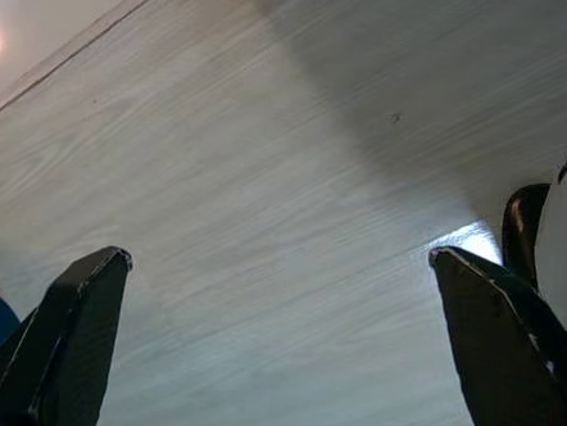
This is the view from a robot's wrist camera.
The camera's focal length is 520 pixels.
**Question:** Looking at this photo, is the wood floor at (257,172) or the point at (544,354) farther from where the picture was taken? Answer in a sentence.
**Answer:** Given the wood floor at (257,172) and the point at (544,354), the farther one from the lens is the wood floor at (257,172).

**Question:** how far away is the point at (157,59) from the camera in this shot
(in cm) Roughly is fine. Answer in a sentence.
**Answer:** The photo places the point at (157,59) at a depth of 64 cm.

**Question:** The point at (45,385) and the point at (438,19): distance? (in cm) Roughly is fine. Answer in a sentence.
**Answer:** Measured point to point, the point at (45,385) and the point at (438,19) are 59 cm apart.

